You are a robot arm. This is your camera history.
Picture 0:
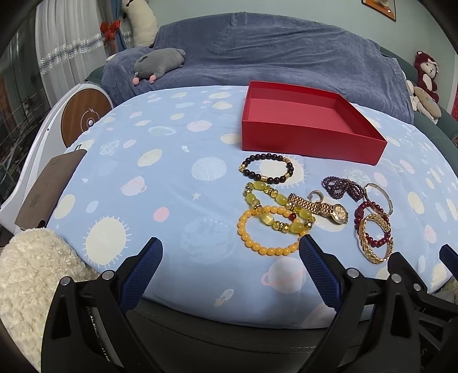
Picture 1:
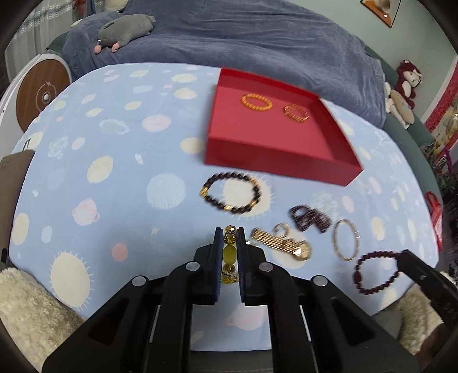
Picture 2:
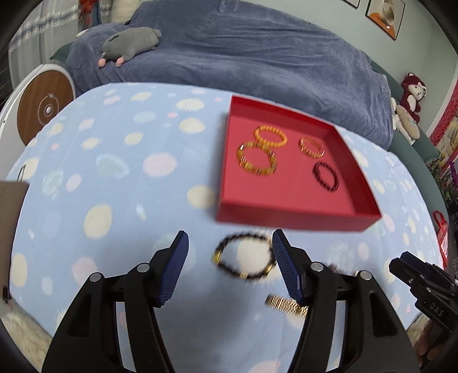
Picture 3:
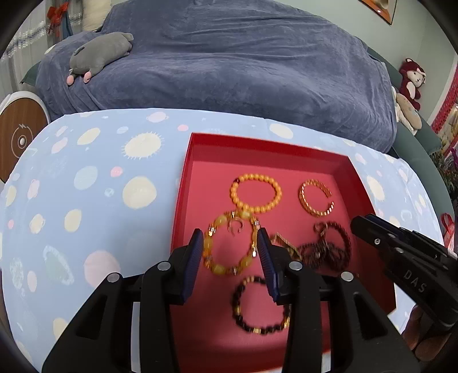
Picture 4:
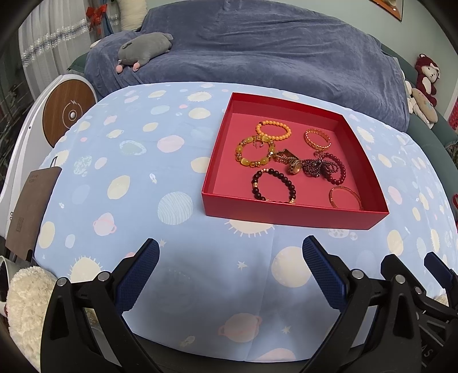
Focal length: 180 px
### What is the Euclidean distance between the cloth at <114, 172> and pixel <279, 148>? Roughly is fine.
It's about 28 cm.

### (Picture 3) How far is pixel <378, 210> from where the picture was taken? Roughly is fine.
Maybe 24 cm.

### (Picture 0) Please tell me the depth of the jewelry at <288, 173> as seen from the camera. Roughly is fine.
About 21 cm from the camera.

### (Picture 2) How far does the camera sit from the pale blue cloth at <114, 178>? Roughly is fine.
About 20 cm.

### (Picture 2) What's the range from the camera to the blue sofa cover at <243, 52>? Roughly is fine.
Depth: 89 cm.

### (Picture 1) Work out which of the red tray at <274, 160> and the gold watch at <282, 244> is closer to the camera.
The gold watch, by the look of it.

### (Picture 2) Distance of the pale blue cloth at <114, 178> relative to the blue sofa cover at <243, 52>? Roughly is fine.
It's about 113 cm.

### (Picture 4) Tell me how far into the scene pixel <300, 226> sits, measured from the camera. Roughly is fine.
It's 20 cm away.

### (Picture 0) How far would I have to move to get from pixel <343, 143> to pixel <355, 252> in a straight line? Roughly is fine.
About 15 cm apart.

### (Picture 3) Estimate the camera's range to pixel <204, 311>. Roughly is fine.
I'd say 13 cm.

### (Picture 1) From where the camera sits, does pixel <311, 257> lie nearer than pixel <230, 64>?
Yes

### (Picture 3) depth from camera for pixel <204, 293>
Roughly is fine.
Looks like 14 cm.

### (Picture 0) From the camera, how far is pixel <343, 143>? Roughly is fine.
I'd say 21 cm.

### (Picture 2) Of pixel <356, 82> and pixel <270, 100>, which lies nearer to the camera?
Pixel <270, 100> is nearer the lens.

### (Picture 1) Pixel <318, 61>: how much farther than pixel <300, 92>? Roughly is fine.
My estimate is 54 cm.

